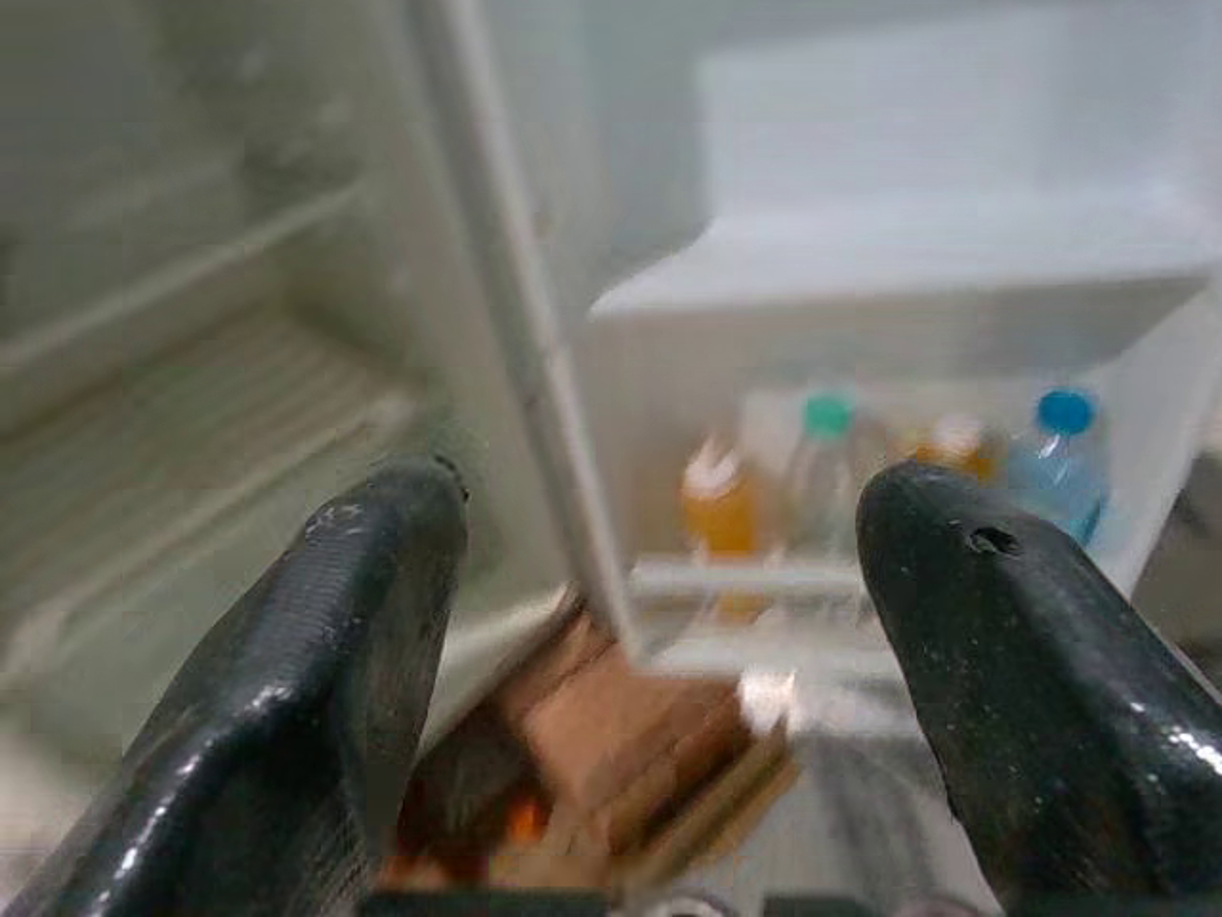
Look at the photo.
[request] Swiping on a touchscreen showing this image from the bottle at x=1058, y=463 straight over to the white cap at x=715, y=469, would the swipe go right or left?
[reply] Left.
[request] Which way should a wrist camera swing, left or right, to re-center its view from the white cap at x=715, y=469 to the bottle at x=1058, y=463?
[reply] Right.
